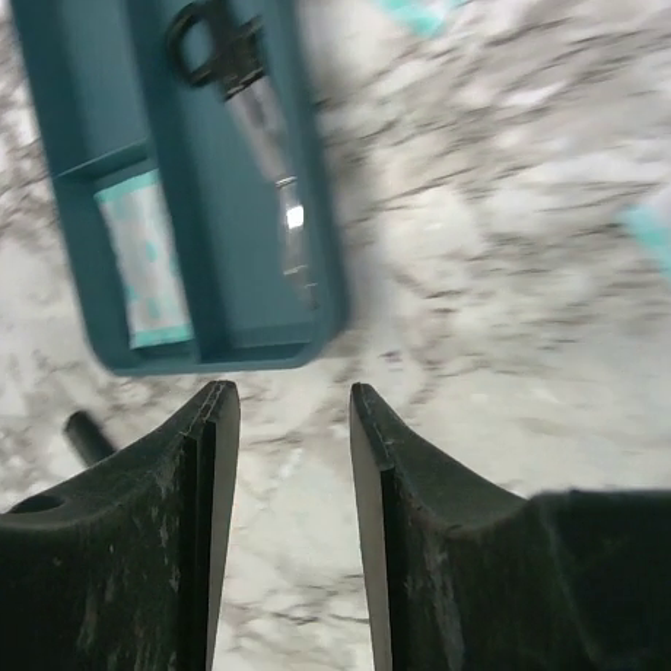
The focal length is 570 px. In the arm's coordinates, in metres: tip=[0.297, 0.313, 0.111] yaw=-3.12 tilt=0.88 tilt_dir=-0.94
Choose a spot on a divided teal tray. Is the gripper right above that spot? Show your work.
Divided teal tray: pixel (120, 117)
Spot straight below the gripper: (437, 336)
Gap right in the picture ≈ -0.172 m
Gap up in the picture ≈ 0.101 m
Picture right, in the arm's axes = (cos(yaw), sin(yaw)) = (cos(-3.12), sin(-3.12)) = (-1.000, -0.022)
Picture up, in the arm's axes = (-sin(yaw), cos(yaw)) = (0.022, -1.000)
Move = gap right · picture right + gap up · picture up = -0.172 · (-1.000, -0.022) + 0.101 · (0.022, -1.000) = (0.174, -0.097) m
Target = tip + move = (0.297, 0.313) + (0.174, -0.097) = (0.471, 0.216) m
Length of the move = √(0.174² + (-0.097)²) = 0.199 m
Lined up (within 0.02 m)? 0.199 ≥ 0.02, so no
